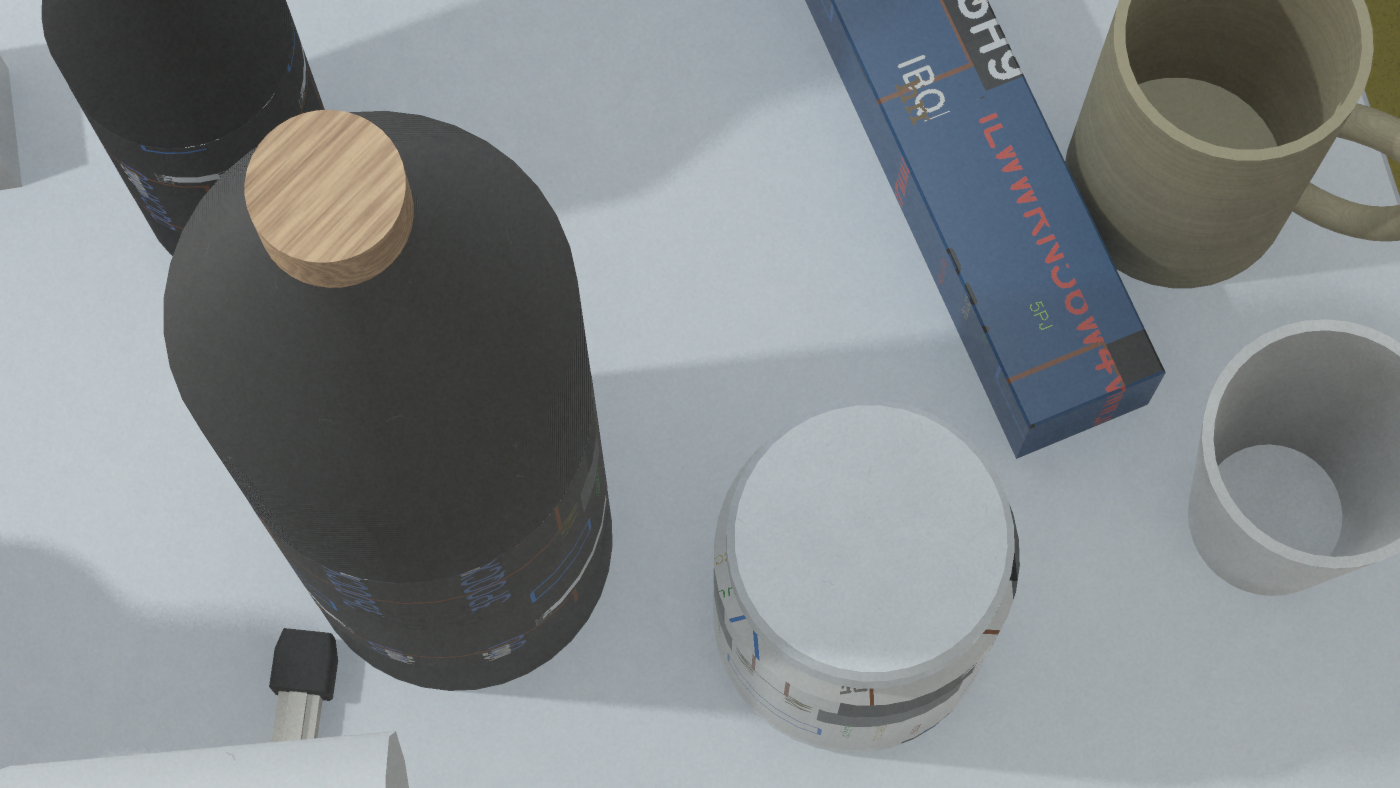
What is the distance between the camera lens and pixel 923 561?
741 millimetres

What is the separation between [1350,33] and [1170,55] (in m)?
0.090

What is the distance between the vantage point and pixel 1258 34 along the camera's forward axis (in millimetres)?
841

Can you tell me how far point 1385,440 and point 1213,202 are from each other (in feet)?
0.268

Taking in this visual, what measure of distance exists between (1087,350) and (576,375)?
0.754ft

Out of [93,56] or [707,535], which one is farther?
[707,535]

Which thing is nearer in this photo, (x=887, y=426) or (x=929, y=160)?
(x=887, y=426)

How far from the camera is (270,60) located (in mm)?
752

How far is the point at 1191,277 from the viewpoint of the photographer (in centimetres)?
86.3

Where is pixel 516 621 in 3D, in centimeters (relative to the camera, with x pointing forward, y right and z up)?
(77.1, -4.7, -5.9)

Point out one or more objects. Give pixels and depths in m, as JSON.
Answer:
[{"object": "plug", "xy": [302, 681], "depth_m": 0.831}, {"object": "cup", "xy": [1300, 459], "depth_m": 0.856}]

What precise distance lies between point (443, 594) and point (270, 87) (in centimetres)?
14.5

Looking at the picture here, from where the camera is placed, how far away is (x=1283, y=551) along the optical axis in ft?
2.507

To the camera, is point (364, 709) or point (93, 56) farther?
point (364, 709)

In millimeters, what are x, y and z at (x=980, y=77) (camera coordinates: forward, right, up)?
(852, 80, 90)

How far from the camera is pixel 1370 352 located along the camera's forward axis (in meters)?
0.785

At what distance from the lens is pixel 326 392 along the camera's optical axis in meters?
0.593

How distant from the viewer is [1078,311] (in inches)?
32.83
